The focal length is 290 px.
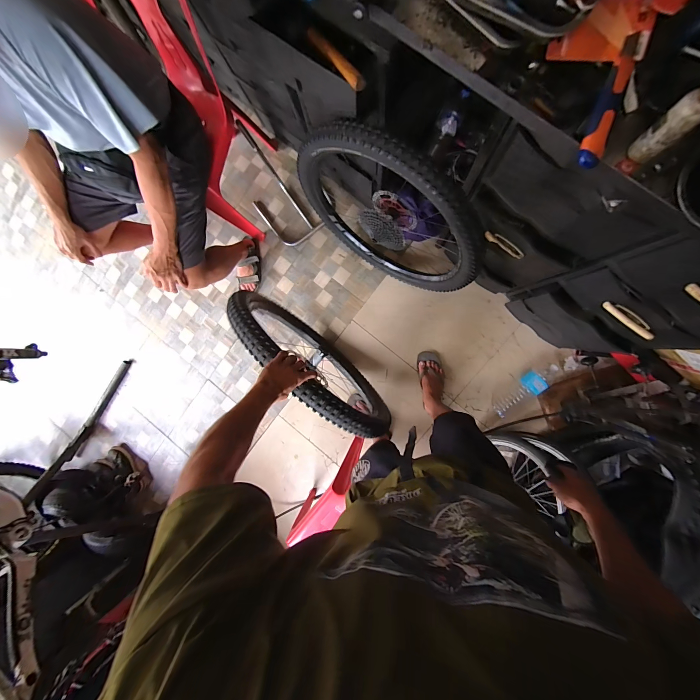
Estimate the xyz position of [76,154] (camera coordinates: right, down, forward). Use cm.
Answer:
(-74.3, -53.3, 80.0)

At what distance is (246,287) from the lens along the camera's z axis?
1427mm

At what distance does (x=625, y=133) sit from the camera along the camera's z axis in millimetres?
465

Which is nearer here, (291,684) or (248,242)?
(291,684)

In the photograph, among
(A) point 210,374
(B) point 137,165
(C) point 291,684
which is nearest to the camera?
(C) point 291,684

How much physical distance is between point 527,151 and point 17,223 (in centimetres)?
244.4

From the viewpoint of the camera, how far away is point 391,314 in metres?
1.364

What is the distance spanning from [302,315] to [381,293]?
0.389 metres

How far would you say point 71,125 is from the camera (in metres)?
0.672

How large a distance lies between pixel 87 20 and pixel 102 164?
308 millimetres

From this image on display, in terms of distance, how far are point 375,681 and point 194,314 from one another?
1.624 meters

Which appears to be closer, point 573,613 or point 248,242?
point 573,613

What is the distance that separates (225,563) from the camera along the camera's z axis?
259mm

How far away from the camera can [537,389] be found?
1.212 m

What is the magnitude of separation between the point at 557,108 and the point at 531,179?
0.143 meters

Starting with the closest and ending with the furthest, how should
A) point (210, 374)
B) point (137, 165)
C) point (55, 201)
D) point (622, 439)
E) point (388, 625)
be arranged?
point (388, 625) → point (137, 165) → point (55, 201) → point (622, 439) → point (210, 374)

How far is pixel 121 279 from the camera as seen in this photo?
5.177 feet

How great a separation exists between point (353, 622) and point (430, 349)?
3.969 feet

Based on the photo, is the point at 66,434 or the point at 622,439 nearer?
the point at 622,439

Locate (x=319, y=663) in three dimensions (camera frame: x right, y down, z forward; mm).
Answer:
(-19, 196, 184)

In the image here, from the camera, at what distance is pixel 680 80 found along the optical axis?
44.3cm

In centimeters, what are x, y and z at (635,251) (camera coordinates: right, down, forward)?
(58.0, -20.1, 59.8)

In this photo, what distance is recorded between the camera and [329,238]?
139.4 centimetres
